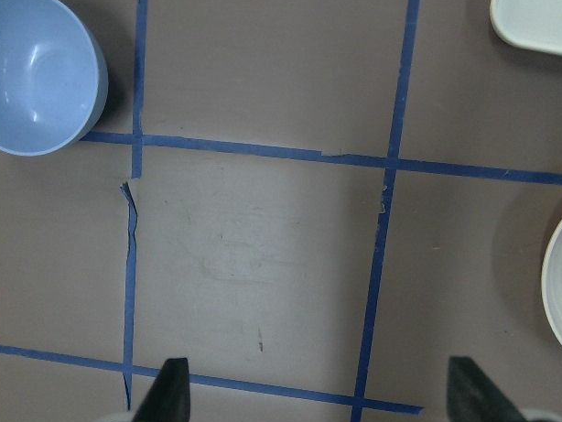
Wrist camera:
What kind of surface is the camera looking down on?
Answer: It is a flat, brownish-grey surface marked with a grid of blue lines.
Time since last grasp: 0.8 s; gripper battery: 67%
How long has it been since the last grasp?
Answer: It has been 0.8 seconds since the last grasp.
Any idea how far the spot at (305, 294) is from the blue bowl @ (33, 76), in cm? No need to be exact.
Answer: 33 cm
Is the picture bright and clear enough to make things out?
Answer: Yes, the lighting is fairly even and the surface is clear, though the dark shapes along the bottom edge are blurry.
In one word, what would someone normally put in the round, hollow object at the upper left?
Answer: Food
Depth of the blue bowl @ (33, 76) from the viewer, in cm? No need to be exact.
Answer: 40 cm
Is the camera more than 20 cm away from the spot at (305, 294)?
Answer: yes
